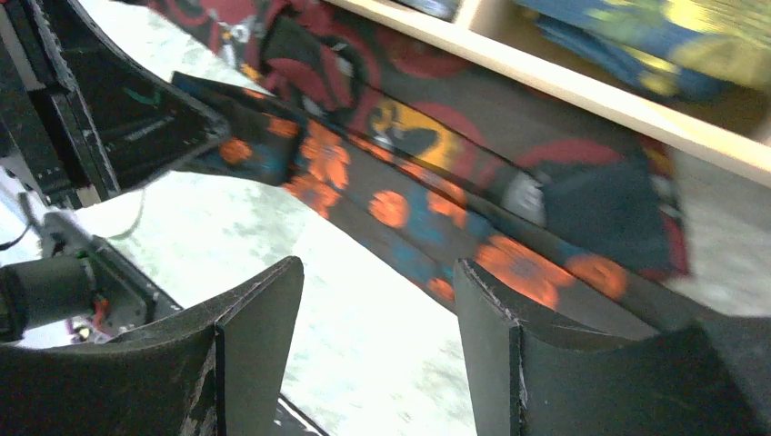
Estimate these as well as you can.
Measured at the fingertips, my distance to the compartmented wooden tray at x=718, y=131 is 0.12 m.
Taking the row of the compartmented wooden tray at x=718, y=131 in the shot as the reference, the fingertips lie below it.
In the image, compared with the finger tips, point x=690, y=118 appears higher.
